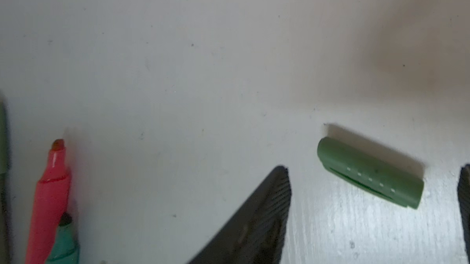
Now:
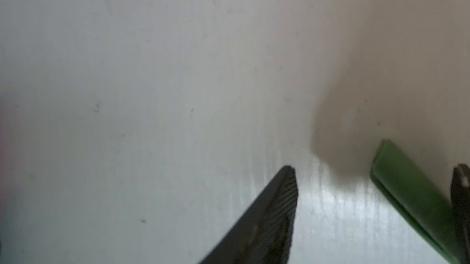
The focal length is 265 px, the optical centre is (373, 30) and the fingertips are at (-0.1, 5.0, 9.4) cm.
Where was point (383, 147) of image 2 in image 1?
[323, 140]
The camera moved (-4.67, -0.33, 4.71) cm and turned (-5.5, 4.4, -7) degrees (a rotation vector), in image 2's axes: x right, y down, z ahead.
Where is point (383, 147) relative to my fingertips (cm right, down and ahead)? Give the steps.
In image 1: (323, 140)
Lens distortion: small
Corrected for the turn = (323, 140) rotated by (5.5, -4.4, 7) degrees = (292, 105)
Shift in x = 292 - 383 = -91 px
Pixels from centre = 292 - 373 = -81 px
Depth = (focal length * move right - pixels from centre * move ahead) / shift = (265 * (-4.67) - (-81) * 4.71) / (-91) = (-1237.55 - (-381.51)) / (-91) = -856.04 / (-91) = 9.4 cm
Right of the camera ≈ 0.3 cm
Down from the camera ≈ 3.9 cm
From the fingertips = (right, down, depth) - fingertips = (0.3, 3.9, 9.4) - (-0.1, 5.0, 9.4) = (0.4, -1.1, 0.0) cm
Is that point where the fingertips would close? maybe
